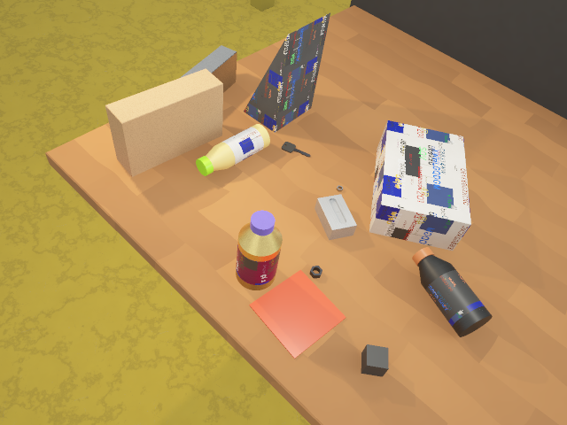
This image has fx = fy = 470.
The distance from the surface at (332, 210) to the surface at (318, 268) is 10 cm.
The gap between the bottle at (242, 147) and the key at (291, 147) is 3 cm.
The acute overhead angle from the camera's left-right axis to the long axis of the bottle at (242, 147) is 44°.
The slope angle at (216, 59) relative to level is 0°.
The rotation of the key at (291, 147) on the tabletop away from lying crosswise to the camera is 26°.
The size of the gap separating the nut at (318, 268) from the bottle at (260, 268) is 5 cm.
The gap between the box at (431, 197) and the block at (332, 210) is 3 cm.
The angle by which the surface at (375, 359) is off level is 0°.
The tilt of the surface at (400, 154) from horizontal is 0°.
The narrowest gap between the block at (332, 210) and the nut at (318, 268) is 6 cm.
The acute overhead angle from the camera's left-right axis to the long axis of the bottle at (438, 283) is 64°.
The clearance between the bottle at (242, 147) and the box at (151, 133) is 4 cm.
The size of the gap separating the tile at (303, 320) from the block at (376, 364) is 5 cm.
